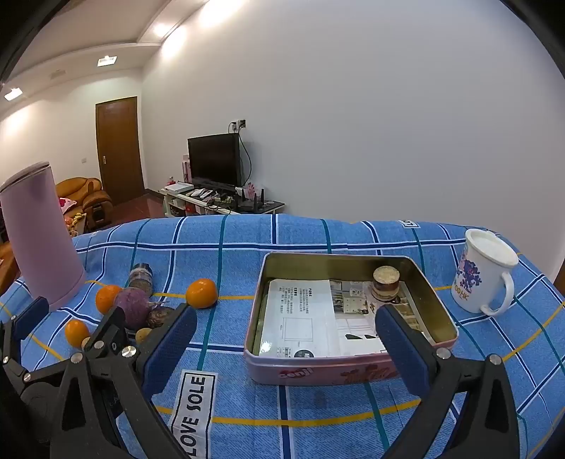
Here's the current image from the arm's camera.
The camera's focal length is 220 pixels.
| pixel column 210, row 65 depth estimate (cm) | 155.3 |
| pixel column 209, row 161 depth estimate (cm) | 181.7 |
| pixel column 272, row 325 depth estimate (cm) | 23.1 |
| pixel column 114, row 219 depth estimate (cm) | 264.4 |
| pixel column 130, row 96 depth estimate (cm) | 264.4 |
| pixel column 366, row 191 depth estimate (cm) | 121.9 |
